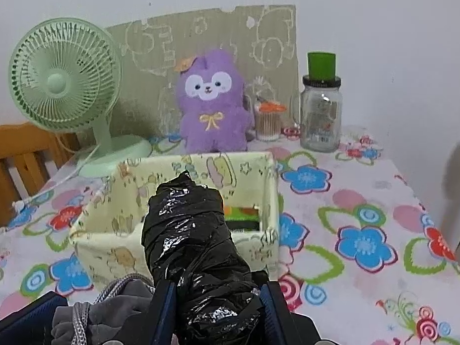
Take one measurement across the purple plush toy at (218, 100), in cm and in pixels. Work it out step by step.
Physical span ≈ 12.6 cm
Edge pixels: (178, 104), (242, 98)
Span in the image = √((242 - 178)² + (104 - 98)²) = 64 px
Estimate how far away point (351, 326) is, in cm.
26.3
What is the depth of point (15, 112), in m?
0.69
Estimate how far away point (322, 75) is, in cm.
47.8
